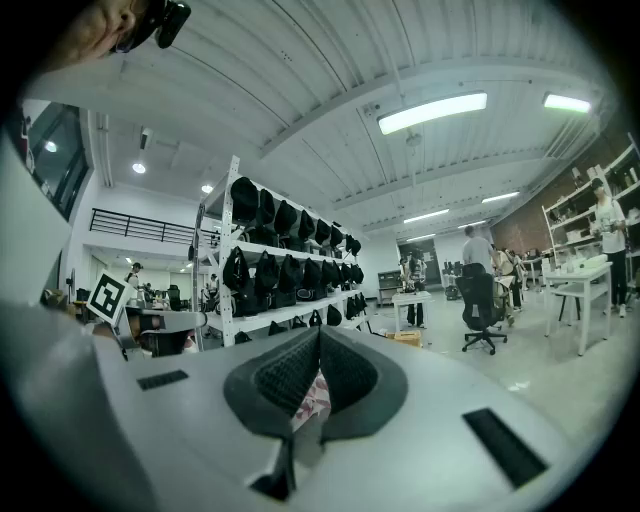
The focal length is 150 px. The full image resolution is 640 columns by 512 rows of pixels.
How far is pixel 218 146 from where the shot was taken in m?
1.409

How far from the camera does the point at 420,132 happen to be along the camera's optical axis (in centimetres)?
144.8

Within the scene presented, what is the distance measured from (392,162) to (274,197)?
2.103 meters

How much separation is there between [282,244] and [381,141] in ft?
6.126

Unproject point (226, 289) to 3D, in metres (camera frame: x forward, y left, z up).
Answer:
(0.635, 0.435, -0.169)

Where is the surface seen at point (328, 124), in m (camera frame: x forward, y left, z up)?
(1.412, -0.107, 1.474)

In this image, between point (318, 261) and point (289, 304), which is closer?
point (289, 304)

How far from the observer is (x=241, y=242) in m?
0.746

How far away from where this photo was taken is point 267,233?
110.8 cm

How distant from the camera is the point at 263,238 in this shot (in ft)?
3.496

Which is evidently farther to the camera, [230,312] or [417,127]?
[417,127]

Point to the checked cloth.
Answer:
[312, 400]

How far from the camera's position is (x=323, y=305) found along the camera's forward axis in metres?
1.268

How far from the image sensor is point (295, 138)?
1382 mm

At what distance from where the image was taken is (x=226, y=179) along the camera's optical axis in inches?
31.90

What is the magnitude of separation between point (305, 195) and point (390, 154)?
5.483 ft

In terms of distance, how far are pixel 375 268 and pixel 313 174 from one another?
3517mm
